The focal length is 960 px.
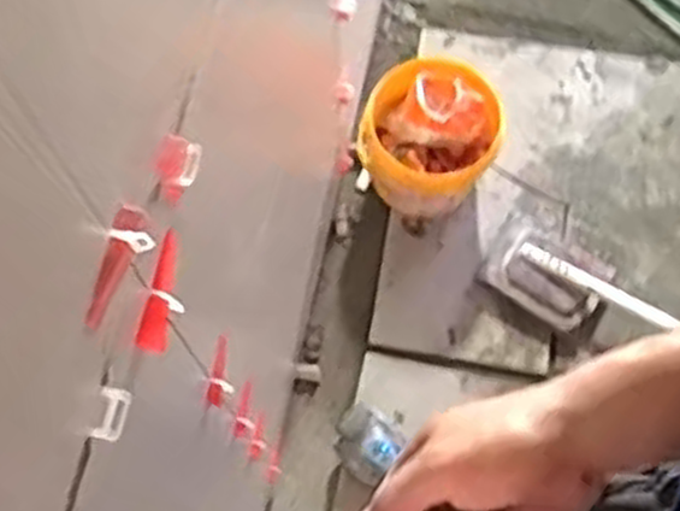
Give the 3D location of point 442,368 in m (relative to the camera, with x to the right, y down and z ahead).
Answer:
(0.190, 0.209, 1.790)

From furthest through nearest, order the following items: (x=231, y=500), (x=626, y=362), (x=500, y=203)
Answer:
(x=500, y=203) > (x=231, y=500) > (x=626, y=362)

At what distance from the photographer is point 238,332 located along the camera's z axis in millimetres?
1744

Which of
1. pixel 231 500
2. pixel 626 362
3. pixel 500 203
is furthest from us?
pixel 500 203

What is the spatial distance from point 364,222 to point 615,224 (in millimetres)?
502

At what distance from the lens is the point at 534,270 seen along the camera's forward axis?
177.3 cm

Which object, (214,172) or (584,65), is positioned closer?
(214,172)

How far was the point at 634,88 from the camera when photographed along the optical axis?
1.965m

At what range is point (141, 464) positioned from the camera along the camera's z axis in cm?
162.8

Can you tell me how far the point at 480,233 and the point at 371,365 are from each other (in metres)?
0.334

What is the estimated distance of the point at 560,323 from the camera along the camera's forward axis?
5.853 feet

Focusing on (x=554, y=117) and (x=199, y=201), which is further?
(x=554, y=117)

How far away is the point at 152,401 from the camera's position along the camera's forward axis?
1.655 m

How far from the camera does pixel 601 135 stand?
1.940 metres

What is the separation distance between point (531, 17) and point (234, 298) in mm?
864

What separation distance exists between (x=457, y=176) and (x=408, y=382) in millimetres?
391

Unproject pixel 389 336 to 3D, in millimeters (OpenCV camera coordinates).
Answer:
(92, 152, 1799)

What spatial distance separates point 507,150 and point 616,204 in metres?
0.241

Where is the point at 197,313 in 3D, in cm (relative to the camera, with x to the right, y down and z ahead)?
(-25.1, 10.3, 170.5)

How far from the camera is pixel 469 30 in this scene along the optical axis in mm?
1997

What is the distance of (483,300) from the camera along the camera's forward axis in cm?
183.8

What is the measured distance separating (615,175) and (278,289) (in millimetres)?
710

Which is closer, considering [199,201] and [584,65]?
[199,201]
